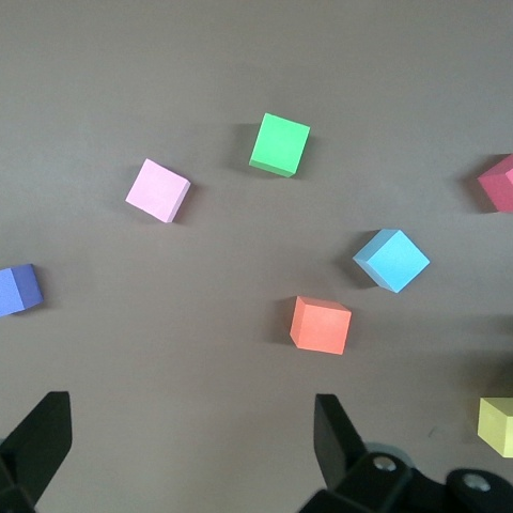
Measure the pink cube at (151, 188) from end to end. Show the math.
True size ≈ 6.5 cm
Edges: (136, 180), (181, 203)
Size in the image = √((181 − 136)² + (203 − 180)²) = 51 px
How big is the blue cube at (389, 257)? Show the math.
True size ≈ 7.4 cm
Edges: (372, 240), (411, 279)
Size in the image = √((411 − 372)² + (279 − 240)²) = 55 px
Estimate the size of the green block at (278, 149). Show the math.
True size ≈ 6.6 cm
Edges: (271, 171), (288, 120)
Size in the image = √((288 − 271)² + (171 − 120)²) = 54 px
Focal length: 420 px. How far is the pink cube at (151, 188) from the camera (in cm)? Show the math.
Depth = focal length × true size / size in the image = 420 × 6.5 / 51 = 53.5 cm
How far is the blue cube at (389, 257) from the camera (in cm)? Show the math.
Depth = focal length × true size / size in the image = 420 × 7.4 / 55 = 56.5 cm
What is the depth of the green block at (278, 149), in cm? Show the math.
Depth = focal length × true size / size in the image = 420 × 6.6 / 54 = 51.3 cm
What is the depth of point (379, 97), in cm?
57.7
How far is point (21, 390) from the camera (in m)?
0.632
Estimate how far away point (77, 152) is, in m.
0.592
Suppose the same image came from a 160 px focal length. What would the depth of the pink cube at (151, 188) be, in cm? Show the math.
Depth = focal length × true size / size in the image = 160 × 6.5 / 51 = 20.4 cm
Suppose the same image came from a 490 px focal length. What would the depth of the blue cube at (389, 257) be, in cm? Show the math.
Depth = focal length × true size / size in the image = 490 × 7.4 / 55 = 65.9 cm
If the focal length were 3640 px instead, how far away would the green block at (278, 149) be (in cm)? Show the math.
Depth = focal length × true size / size in the image = 3640 × 6.6 / 54 = 444.9 cm
